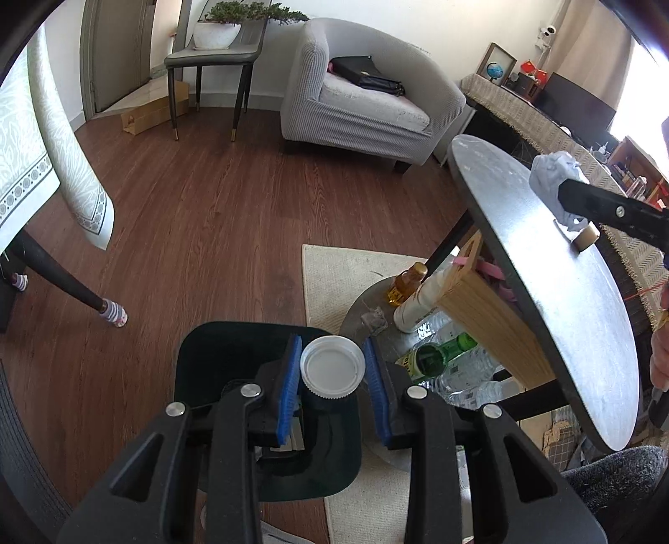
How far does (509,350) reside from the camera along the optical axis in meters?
0.27

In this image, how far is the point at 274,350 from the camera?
1.316ft

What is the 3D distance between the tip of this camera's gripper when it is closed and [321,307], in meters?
0.55

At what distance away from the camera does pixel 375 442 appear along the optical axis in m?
0.40

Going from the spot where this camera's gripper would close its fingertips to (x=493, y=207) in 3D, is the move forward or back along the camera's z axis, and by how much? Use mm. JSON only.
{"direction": "forward", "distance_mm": 35}

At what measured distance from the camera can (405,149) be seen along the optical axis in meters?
1.01

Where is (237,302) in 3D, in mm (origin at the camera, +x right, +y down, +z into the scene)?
(-241, 63, 620)

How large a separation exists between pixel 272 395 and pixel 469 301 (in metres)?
0.28

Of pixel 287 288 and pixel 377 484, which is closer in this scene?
pixel 377 484

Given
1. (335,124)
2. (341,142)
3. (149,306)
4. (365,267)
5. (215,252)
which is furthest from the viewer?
(341,142)

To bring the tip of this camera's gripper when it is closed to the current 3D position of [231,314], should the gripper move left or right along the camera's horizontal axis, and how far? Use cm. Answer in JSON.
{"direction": "left", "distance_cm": 25.0}

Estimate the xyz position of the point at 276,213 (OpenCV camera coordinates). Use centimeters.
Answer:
(-18.7, -21.4, 82.6)

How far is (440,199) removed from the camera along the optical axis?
47.44 inches

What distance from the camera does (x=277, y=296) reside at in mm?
663

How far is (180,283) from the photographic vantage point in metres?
0.60

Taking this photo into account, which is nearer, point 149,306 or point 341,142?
point 149,306

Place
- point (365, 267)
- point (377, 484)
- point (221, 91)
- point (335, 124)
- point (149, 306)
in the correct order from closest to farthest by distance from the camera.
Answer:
1. point (377, 484)
2. point (149, 306)
3. point (365, 267)
4. point (335, 124)
5. point (221, 91)

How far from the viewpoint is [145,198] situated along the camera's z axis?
71.2cm

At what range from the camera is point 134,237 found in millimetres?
621

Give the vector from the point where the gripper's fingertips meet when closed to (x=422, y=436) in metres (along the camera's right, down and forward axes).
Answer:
(0.025, 0.009, -0.072)

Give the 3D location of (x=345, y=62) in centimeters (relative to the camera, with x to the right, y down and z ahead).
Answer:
(6.6, -104.2, 92.1)

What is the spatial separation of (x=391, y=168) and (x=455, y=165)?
116.0 cm

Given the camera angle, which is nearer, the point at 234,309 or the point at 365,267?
the point at 234,309

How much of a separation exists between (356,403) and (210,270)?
1.759 ft

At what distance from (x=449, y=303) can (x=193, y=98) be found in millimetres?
1687

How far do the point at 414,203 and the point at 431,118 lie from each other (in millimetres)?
408

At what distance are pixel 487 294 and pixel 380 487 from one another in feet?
1.66
